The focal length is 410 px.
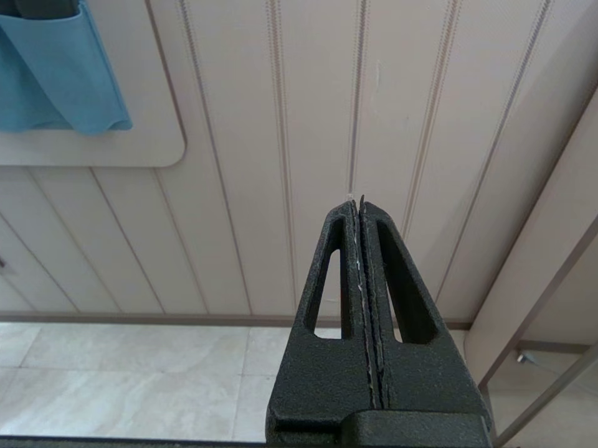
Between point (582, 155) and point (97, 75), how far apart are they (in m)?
0.76

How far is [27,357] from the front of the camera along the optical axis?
1.17m

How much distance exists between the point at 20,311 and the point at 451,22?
1317 mm

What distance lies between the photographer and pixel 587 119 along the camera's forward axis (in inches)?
24.60

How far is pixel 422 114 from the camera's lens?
2.229 feet

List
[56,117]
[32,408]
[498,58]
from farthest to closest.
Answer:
[32,408], [56,117], [498,58]

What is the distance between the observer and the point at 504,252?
36.47 inches

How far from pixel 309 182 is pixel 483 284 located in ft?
1.84

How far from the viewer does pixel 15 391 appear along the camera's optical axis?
1.10 metres

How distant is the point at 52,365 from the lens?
1.15m

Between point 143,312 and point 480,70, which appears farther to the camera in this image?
point 143,312

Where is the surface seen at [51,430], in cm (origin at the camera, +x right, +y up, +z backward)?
(-61.0, -51.2, -103.4)

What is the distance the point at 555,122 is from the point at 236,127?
0.55 metres

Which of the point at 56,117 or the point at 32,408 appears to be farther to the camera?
the point at 32,408

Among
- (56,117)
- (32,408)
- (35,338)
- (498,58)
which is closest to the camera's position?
(498,58)

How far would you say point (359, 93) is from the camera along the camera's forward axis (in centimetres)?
65.6

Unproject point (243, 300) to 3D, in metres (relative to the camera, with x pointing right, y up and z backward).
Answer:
(-0.147, -0.212, -1.128)

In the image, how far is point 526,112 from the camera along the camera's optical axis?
66.3 centimetres

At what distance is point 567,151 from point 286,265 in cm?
63.4

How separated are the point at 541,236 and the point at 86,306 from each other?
1.16 metres

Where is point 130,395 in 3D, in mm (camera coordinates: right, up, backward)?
(-433, -446, -1073)

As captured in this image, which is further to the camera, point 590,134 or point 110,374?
point 110,374

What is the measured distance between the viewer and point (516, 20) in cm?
56.0
